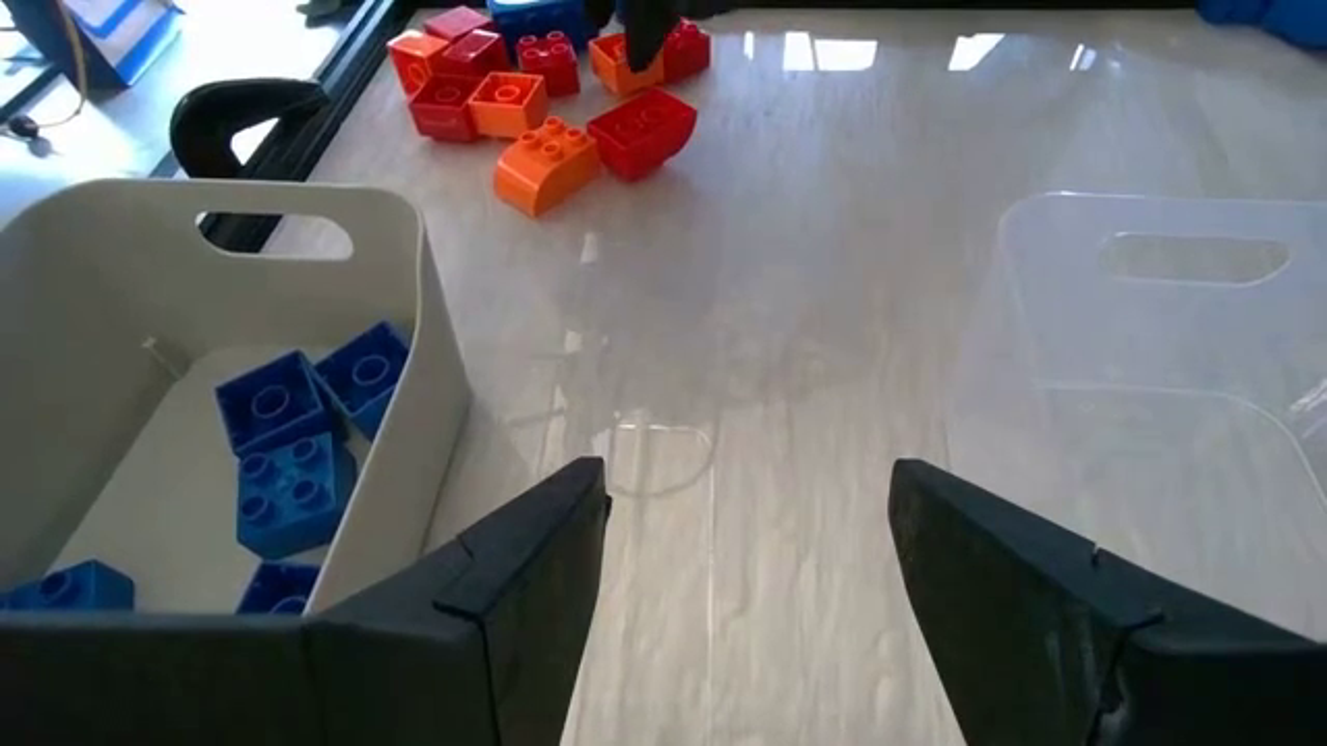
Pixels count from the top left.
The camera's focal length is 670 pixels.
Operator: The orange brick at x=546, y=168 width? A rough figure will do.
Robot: Roughly 4 centimeters.
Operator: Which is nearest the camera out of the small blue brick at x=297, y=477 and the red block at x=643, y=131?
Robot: The small blue brick.
